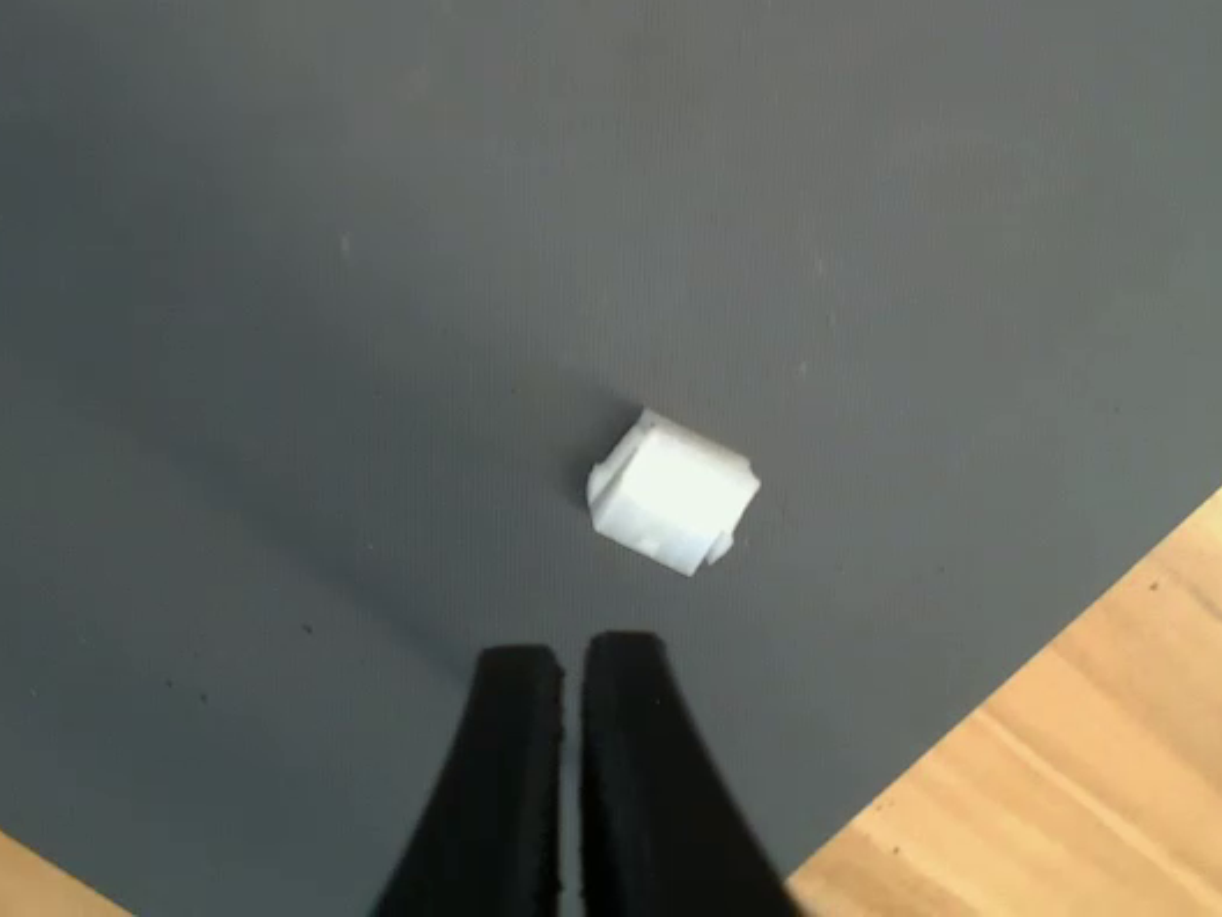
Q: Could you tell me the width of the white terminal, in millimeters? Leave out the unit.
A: 29
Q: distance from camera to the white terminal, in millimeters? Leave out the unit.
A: 271
